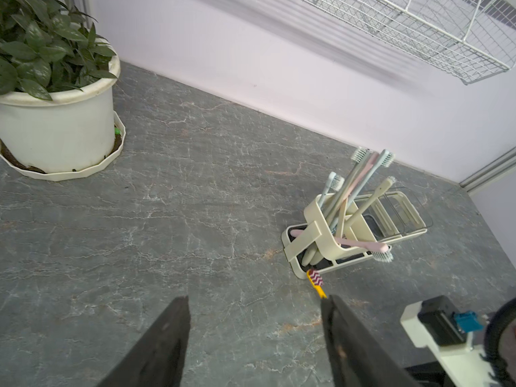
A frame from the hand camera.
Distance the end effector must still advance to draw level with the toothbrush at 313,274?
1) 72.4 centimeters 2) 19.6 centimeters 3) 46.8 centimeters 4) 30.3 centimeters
2
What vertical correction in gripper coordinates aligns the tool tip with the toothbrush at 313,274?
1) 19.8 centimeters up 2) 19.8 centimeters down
2
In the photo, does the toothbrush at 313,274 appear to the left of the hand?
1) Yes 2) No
2
